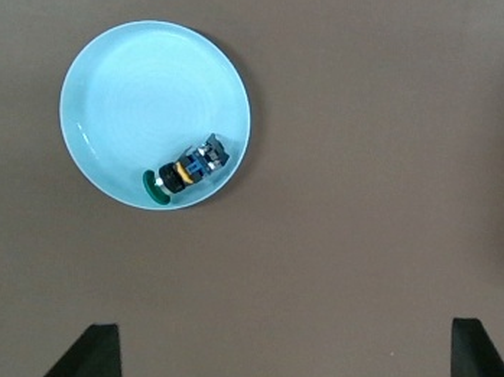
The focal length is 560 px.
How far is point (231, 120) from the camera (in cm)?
54.6
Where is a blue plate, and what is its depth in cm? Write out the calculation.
Position in the image: (149, 88)
Endpoints: (59, 115), (249, 115)
Apparent size = 249 − 59 = 190 px
Physical size ≈ 18.4 cm
Distance = focal length × physical size ÷ apparent size = 560 × 18.4 ÷ 190 = 54.2 cm
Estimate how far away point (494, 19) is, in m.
0.53
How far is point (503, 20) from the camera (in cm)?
52.6
